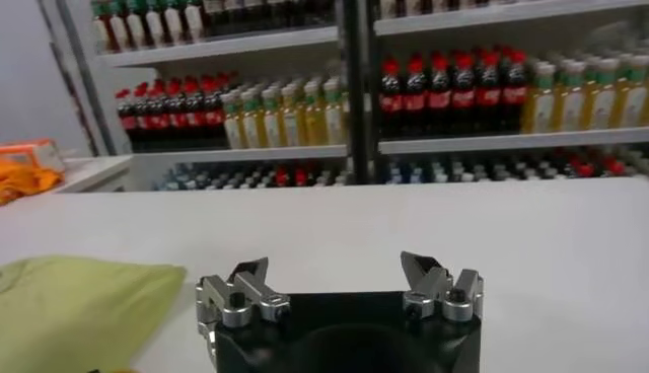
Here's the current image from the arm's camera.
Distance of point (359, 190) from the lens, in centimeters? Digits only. 60.4
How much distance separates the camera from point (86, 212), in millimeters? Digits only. 649
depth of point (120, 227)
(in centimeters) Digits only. 57.3
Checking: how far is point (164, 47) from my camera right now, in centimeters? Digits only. 113.9
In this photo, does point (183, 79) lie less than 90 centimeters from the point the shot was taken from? No.
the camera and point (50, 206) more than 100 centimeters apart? No.
